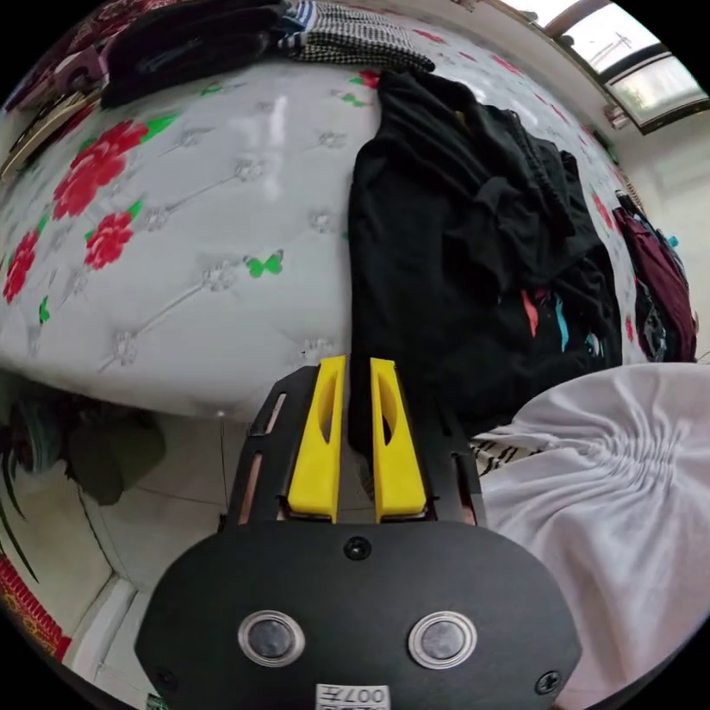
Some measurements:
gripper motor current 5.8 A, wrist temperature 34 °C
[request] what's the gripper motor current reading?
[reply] 5.8 A
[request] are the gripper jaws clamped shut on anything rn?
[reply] No, the two yellow jaws are apart with a gap between them.
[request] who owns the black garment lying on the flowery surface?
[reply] Can't tell from the photo who owns it.
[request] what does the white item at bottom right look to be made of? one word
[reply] Fabric
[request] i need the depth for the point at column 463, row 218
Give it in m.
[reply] approximately 0.246 meters
